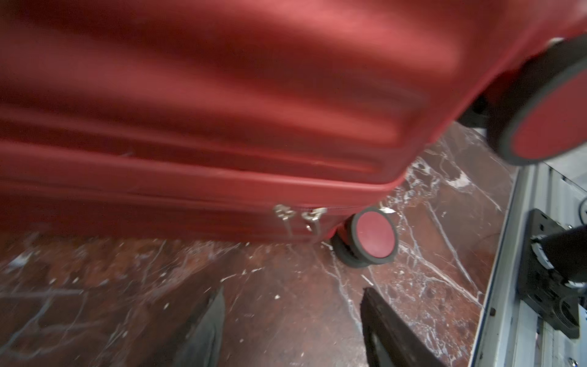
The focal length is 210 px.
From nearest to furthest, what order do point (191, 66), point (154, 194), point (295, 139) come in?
point (191, 66) → point (295, 139) → point (154, 194)

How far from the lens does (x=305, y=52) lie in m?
0.060

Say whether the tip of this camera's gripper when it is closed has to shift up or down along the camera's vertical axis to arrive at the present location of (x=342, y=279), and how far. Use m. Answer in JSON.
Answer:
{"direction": "down", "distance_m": 0.051}

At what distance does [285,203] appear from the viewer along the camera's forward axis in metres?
0.118

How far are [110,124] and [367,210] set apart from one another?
21.4 centimetres

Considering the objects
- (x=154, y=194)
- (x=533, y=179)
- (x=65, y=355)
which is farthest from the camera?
(x=533, y=179)

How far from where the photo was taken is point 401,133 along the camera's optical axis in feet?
0.284

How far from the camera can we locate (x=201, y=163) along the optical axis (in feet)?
0.295

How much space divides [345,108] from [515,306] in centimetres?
37.6

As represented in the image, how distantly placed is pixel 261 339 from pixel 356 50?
21.2cm

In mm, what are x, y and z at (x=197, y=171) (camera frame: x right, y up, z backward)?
(-43, 5, -92)

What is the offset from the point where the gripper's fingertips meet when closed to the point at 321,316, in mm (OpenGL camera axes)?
(29, -74, -109)

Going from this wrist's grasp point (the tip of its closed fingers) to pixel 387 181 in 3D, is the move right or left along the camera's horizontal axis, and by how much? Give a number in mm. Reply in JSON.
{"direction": "right", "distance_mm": 52}

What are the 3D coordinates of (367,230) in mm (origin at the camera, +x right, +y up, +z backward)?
(78, -46, -213)

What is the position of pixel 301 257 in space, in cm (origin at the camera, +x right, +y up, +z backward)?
(1.1, -7.8, -23.1)

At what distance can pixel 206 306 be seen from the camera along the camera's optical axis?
3.29 inches

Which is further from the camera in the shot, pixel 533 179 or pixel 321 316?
pixel 533 179

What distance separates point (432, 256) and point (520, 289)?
0.130 metres

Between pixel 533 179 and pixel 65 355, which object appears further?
pixel 533 179

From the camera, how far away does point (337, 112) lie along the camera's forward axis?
0.076m

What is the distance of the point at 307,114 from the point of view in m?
0.075

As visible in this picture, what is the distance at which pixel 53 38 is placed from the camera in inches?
2.14

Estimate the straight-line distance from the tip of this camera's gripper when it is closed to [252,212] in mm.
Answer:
61

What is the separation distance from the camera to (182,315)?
0.178 metres

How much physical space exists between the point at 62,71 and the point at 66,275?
198 millimetres

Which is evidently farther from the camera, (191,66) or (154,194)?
(154,194)

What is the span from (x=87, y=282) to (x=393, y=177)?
0.823 feet
